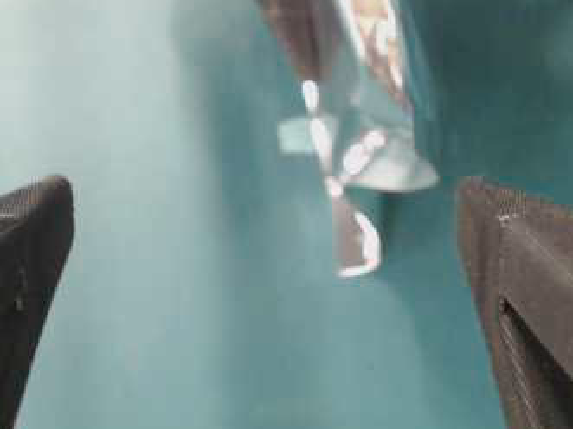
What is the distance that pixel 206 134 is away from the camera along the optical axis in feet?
1.315

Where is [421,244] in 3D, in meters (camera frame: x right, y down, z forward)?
(0.046, 0.010, 0.382)

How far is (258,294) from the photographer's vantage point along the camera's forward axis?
0.382 m

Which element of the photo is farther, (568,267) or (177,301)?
(177,301)

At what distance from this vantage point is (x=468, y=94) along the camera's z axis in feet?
1.303

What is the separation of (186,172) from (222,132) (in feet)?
0.064

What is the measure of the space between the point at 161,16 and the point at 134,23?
0.011 metres

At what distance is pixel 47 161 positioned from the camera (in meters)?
0.403

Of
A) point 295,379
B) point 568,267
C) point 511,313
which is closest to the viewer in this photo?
point 568,267

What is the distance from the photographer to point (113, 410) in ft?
1.230

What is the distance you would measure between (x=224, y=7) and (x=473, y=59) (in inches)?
3.68

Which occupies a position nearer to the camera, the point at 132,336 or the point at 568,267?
the point at 568,267

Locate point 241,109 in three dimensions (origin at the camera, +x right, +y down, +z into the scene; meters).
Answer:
(-0.016, -0.038, 0.402)

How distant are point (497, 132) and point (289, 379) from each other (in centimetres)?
11.2

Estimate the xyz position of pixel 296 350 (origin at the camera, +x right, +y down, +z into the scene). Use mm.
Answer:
(3, 45, 376)

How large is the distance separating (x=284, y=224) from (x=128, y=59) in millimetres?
86

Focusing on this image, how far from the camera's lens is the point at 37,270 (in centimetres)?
13.9

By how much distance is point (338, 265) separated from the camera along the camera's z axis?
0.382m

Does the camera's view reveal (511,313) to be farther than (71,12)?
No

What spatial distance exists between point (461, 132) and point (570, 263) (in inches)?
11.38

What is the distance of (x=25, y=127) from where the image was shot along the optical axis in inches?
16.05

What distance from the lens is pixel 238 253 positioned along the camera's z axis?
0.387 metres

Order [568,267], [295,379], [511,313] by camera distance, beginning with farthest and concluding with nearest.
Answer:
[295,379] > [511,313] > [568,267]
